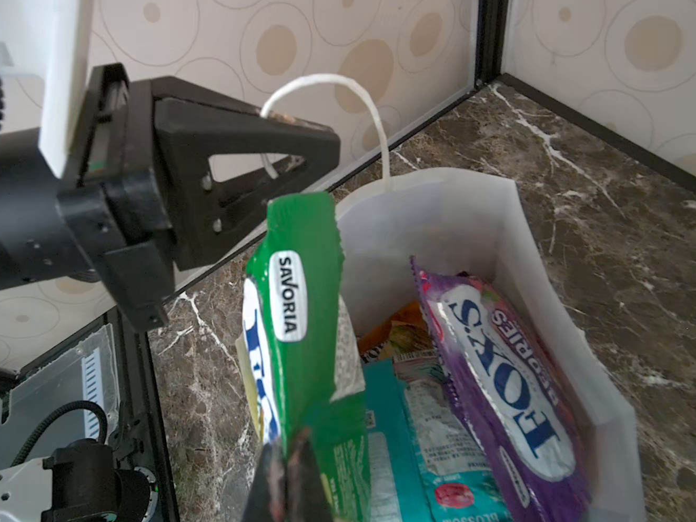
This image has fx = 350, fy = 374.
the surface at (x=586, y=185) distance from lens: 0.51 m.
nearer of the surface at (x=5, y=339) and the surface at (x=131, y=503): The surface at (x=131, y=503).
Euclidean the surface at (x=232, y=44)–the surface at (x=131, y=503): 0.53 m.
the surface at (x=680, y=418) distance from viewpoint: 0.38 m.
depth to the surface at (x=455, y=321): 0.20 m.
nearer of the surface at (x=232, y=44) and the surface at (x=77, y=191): The surface at (x=77, y=191).
